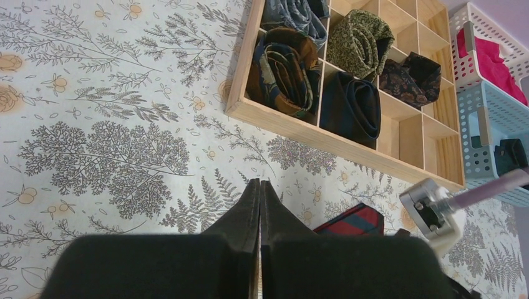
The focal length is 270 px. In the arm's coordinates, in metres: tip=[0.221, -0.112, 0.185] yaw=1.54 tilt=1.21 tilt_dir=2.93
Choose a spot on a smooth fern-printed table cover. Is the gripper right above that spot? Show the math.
Smooth fern-printed table cover: at (129, 159)
Going straight down, the gripper lands at: (195, 209)
Offset right in the image ≈ -0.076 m
Offset up in the image ≈ 0.050 m
Image right, in the arm's axes = (cos(yaw), sin(yaw)) = (cos(1.54), sin(1.54)) = (0.031, 1.000)
Image up, in the arm's axes = (-sin(yaw), cos(yaw)) = (-1.000, 0.031)
Move = offset right × image right + offset up × image up = -0.076 × (0.031, 1.000) + 0.050 × (-1.000, 0.031) = (-0.052, -0.074) m
Goal = tip + move = (0.221, -0.112) + (-0.052, -0.074) = (0.169, -0.186) m
Length of the move = √((-0.052)² + (-0.074)²) = 0.090 m
Lined up (within 0.02 m)? 0.090 ≥ 0.02, so no
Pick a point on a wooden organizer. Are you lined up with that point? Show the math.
Wooden organizer: at (415, 154)
Going straight down, the gripper lands at: (195, 209)
Offset right in the image ≈ 0.359 m
Offset up in the image ≈ 0.105 m
Image right, in the arm's axes = (cos(yaw), sin(yaw)) = (cos(1.54), sin(1.54)) = (0.031, 1.000)
Image up, in the arm's axes = (-sin(yaw), cos(yaw)) = (-1.000, 0.031)
Move = offset right × image right + offset up × image up = 0.359 × (0.031, 1.000) + 0.105 × (-1.000, 0.031) = (-0.094, 0.362) m
Goal = tip + move = (0.221, -0.112) + (-0.094, 0.362) = (0.127, 0.250) m
Length of the move = √((-0.094)² + 0.362²) = 0.374 m
Lined up (within 0.02 m)? 0.374 ≥ 0.02, so no
